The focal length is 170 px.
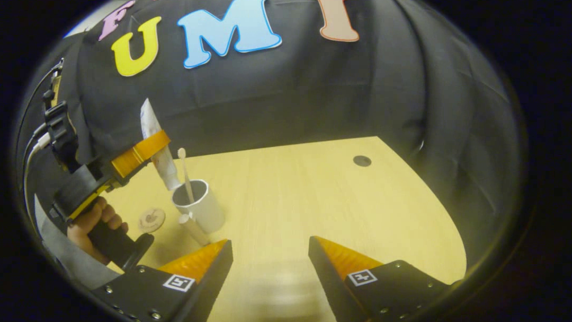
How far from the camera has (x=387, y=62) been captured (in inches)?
16.96

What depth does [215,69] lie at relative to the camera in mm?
453

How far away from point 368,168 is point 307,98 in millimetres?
306

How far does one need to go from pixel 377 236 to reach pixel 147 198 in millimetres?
604

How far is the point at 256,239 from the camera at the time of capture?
28.1cm

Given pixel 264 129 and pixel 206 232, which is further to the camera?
pixel 264 129

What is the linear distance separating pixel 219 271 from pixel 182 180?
0.450 meters

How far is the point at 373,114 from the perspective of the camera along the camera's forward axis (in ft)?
1.817

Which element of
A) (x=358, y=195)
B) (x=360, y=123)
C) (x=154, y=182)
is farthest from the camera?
(x=360, y=123)

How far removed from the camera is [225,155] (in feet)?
1.856

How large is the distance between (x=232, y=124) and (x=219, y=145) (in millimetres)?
109

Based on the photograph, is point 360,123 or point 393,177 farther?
point 360,123

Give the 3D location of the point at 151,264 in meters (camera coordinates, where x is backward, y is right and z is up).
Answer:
(-0.200, -0.266, -0.245)

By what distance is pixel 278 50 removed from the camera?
0.418 metres

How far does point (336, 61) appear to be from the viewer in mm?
444

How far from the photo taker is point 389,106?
20.90 inches

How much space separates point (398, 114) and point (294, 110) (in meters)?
0.423

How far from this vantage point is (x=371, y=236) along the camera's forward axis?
0.257 m

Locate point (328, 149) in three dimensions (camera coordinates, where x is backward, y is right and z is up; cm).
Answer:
(-53.2, 13.7, 4.2)

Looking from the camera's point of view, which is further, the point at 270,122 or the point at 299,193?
the point at 270,122

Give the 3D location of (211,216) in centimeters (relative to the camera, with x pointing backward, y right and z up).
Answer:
(-28.0, -13.6, -11.9)

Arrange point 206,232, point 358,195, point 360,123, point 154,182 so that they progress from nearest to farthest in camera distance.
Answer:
point 206,232 < point 358,195 < point 154,182 < point 360,123

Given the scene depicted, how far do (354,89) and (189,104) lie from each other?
58.2cm
